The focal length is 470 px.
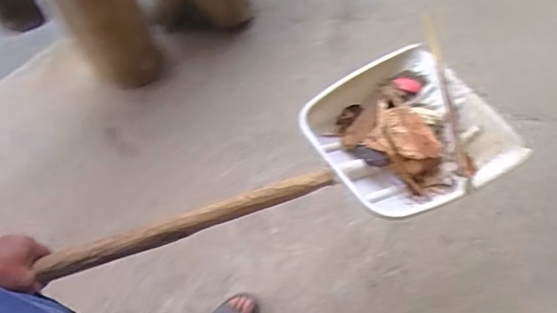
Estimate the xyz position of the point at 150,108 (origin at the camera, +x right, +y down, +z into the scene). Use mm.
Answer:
(-454, -167, 1692)

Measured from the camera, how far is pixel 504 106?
1.570m

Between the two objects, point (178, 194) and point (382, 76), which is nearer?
point (382, 76)

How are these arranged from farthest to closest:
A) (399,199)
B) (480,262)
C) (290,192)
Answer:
1. (480,262)
2. (399,199)
3. (290,192)

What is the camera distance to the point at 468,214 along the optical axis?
55.27 inches

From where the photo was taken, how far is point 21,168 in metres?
1.638

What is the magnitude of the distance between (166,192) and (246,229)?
357 millimetres

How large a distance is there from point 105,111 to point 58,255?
1144 mm

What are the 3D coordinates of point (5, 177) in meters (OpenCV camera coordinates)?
(-0.925, 0.074, 1.621)

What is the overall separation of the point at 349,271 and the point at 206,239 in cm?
44.8

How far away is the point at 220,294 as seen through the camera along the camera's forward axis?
4.511 ft

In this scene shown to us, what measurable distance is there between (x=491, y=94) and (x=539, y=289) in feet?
2.187

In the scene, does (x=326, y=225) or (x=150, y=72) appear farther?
(x=150, y=72)

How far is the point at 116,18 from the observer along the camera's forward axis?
1.526 m

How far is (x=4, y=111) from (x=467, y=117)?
1536mm

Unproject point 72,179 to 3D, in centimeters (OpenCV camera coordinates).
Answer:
(-70.6, 8.0, 163.2)

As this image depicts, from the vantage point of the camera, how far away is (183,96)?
68.81 inches

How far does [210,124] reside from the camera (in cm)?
166.0

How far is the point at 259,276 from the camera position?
4.593 ft

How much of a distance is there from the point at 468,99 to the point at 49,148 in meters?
1.373

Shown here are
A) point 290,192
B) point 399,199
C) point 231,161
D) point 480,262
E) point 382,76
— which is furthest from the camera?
point 231,161

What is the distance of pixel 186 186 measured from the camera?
5.391 ft

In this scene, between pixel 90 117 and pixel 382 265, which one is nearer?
pixel 382 265
